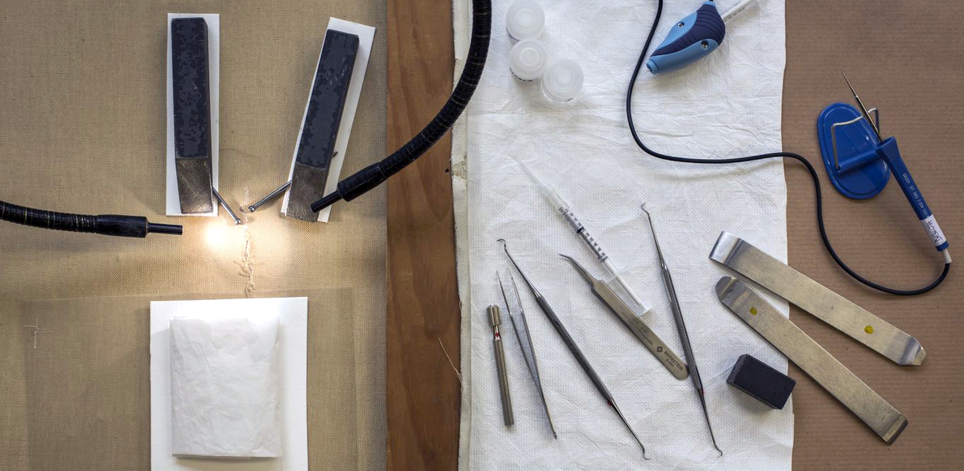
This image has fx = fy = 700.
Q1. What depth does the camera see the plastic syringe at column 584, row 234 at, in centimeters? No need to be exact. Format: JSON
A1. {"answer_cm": 46}

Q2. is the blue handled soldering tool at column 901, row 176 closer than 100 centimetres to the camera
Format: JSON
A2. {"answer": true}

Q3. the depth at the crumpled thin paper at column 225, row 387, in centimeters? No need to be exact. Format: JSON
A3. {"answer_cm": 45}

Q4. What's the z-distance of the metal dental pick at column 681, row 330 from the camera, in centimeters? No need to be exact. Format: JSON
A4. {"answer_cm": 45}

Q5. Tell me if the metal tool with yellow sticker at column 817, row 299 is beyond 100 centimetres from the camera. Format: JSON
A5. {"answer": false}

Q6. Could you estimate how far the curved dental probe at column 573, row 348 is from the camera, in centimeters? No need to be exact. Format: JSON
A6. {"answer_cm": 45}

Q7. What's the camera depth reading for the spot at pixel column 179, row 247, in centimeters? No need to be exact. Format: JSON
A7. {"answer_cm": 48}

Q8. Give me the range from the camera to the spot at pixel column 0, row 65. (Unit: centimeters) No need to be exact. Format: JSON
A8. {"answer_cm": 49}

